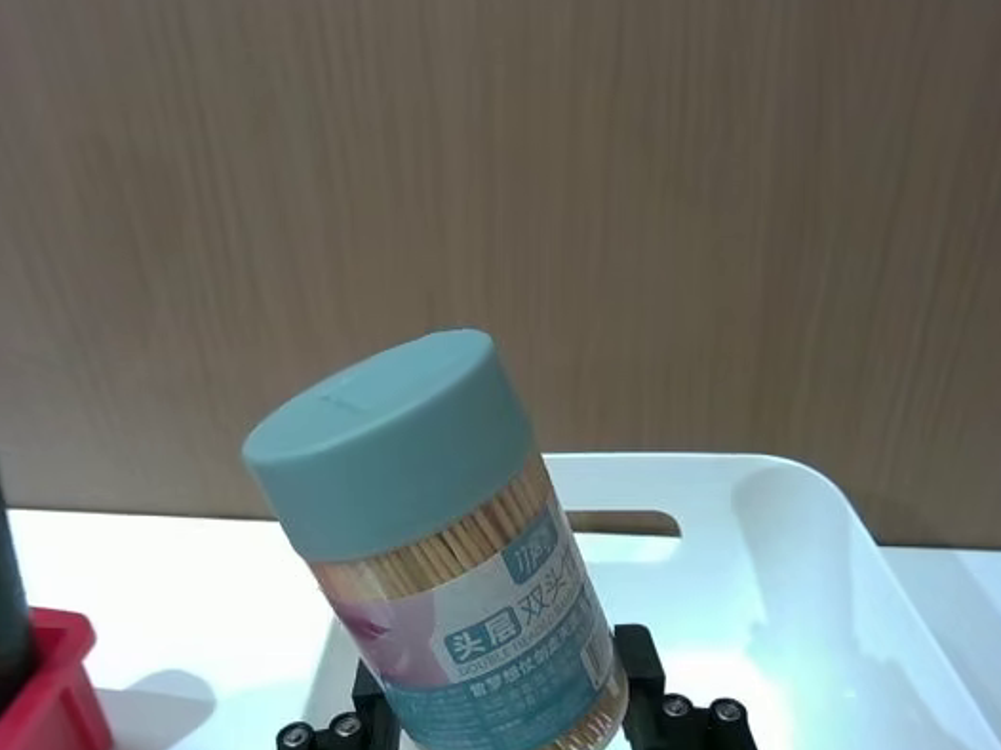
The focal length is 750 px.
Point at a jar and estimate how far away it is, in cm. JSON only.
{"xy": [402, 473], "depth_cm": 10.6}
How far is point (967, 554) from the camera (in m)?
0.428
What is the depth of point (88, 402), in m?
0.460
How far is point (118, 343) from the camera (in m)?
0.434
